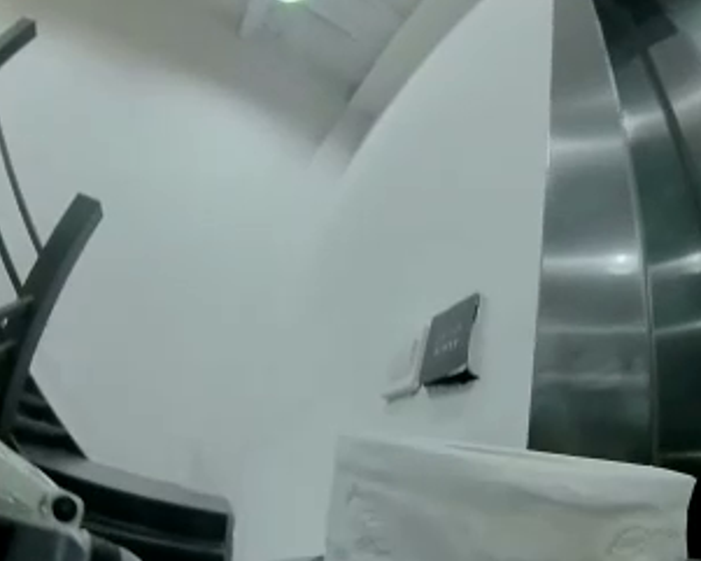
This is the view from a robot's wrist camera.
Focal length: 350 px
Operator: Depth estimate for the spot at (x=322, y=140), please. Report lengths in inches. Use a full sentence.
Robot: Along the camera's viewing axis, the spot at (x=322, y=140) is 191.4 in out.
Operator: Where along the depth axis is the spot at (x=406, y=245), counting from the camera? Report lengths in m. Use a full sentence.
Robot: Seen from the camera, the spot at (x=406, y=245) lies at a depth of 0.719 m.
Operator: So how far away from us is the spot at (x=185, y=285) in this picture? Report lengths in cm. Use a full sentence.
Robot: Along the camera's viewing axis, the spot at (x=185, y=285) is 341.6 cm out.
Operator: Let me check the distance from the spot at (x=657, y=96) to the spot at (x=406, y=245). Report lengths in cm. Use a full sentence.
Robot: The Euclidean distance from the spot at (x=657, y=96) to the spot at (x=406, y=245) measures 55.1 cm.
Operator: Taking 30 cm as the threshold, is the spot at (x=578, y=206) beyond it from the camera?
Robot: Nope.
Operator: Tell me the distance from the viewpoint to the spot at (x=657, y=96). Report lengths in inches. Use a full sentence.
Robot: The spot at (x=657, y=96) lies at roughly 18.7 in from the camera.
